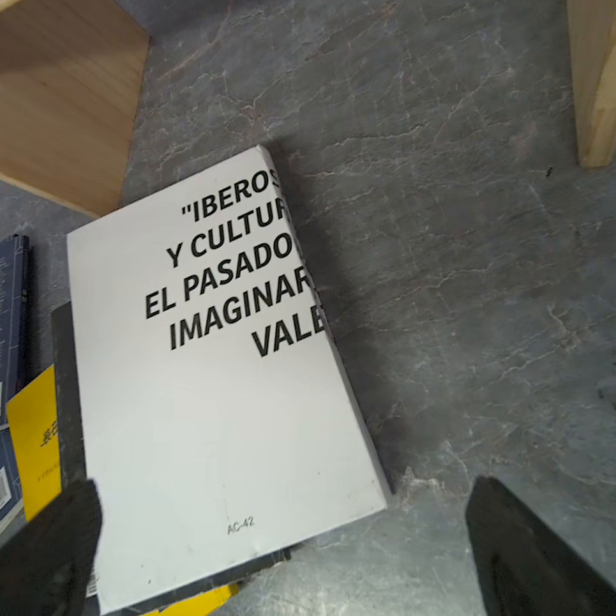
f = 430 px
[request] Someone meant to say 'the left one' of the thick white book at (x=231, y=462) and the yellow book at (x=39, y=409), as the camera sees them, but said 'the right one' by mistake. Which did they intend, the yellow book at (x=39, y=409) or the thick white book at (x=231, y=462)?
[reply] The yellow book
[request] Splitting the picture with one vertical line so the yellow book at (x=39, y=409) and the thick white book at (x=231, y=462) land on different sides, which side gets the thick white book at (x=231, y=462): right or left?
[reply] Right
